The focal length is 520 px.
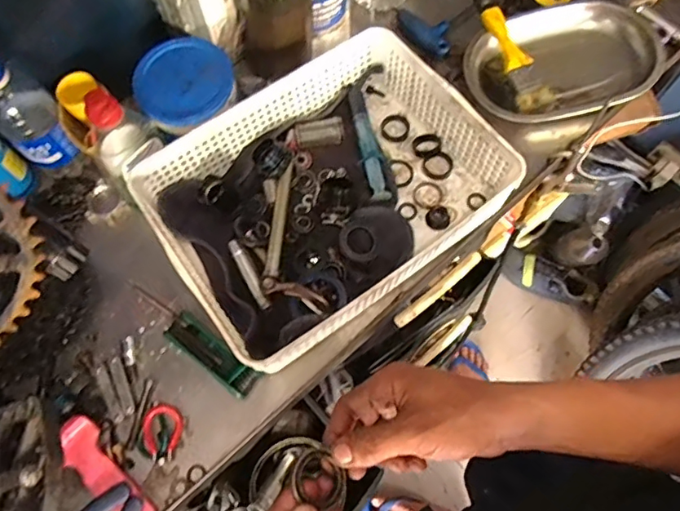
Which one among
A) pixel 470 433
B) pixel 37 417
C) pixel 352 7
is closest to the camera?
pixel 470 433

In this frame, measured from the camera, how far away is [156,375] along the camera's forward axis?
20.88 inches

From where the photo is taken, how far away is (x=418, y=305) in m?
0.66

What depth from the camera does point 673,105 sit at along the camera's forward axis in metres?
1.06

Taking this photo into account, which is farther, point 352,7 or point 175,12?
point 352,7

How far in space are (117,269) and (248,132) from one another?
21.0 centimetres

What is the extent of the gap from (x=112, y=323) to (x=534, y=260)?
109.9cm

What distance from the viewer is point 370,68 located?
2.029 feet

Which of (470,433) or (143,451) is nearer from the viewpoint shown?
(470,433)

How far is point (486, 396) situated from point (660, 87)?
101.8cm

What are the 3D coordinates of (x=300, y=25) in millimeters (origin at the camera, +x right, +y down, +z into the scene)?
(-44, -255, 582)

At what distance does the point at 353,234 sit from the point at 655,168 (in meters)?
1.01

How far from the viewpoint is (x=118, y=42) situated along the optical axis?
0.61 metres

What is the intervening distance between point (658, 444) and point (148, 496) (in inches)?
16.70

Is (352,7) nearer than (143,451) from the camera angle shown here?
No

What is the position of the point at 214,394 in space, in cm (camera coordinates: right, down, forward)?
(-12.5, 13.8, 52.2)

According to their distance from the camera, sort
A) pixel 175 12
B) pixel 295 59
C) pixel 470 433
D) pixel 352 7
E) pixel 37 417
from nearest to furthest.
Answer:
pixel 470 433 → pixel 37 417 → pixel 175 12 → pixel 295 59 → pixel 352 7

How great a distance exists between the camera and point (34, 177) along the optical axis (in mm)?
587

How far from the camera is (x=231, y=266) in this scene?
547 mm

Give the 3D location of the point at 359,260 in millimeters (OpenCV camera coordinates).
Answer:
(20, 5, 543)

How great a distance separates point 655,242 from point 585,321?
314 millimetres

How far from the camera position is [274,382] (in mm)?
520

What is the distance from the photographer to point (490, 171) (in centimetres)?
56.2
